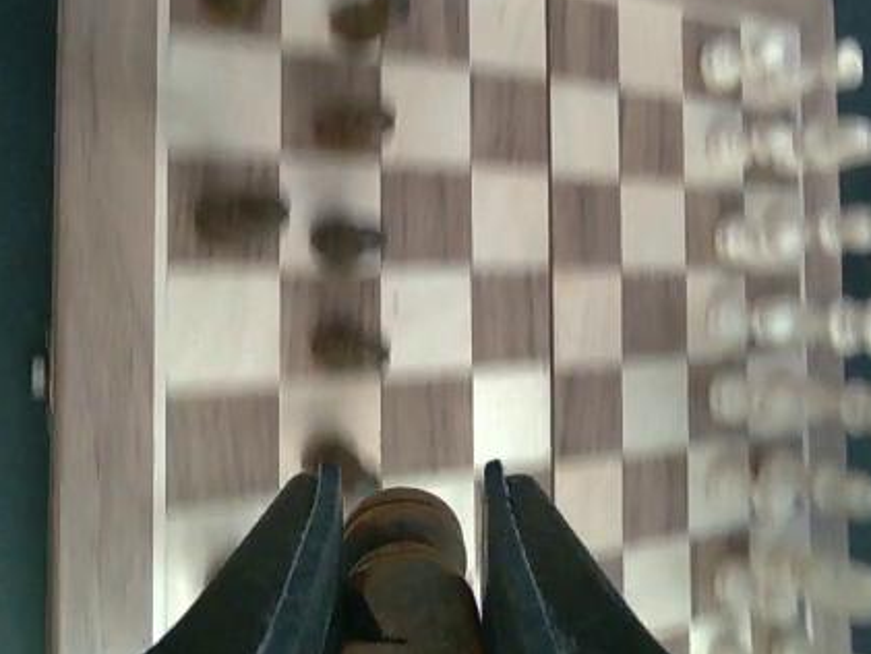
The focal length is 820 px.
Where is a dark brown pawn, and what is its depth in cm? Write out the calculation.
Location: (350, 127)
Edge pixels: (315, 126), (394, 126)
Apparent span = 394 - 315 = 79 px
Physical span ≈ 2.2 cm
Depth = focal length * physical span / apparent span = 820 * 2.2 / 79 = 22.8 cm
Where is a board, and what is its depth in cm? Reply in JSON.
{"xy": [547, 199], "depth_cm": 25.8}
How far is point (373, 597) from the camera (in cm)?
9.1
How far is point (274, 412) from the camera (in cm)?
21.7
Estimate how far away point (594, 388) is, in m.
0.263
